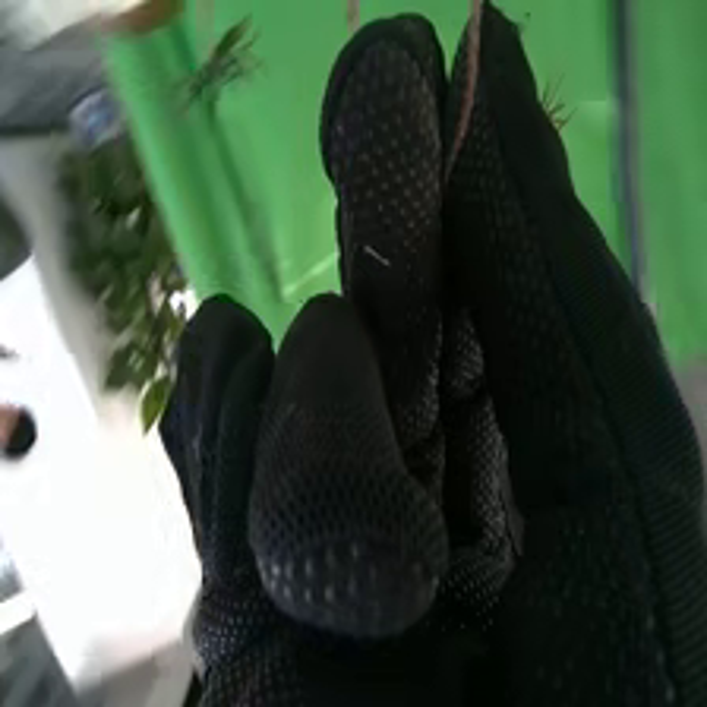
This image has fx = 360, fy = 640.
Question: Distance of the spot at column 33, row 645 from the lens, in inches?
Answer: About 114.0 inches

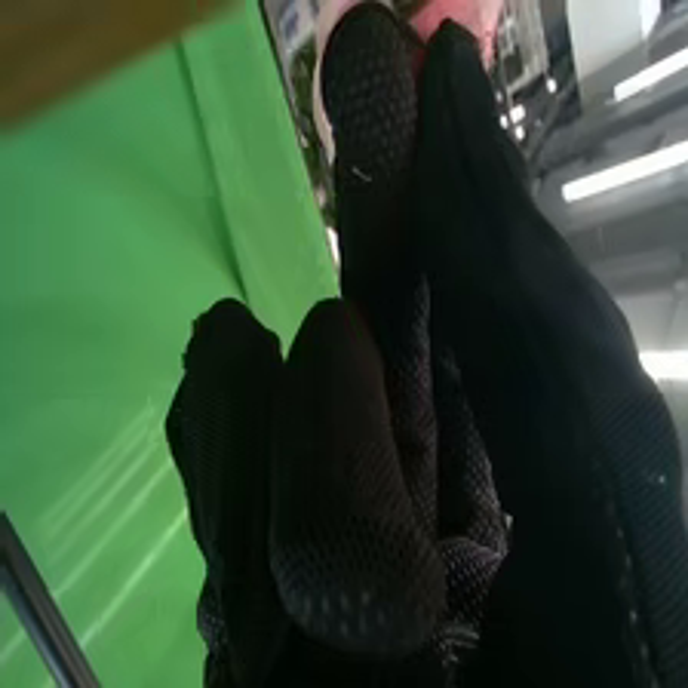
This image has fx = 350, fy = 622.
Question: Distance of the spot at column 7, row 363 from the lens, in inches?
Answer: About 32.9 inches

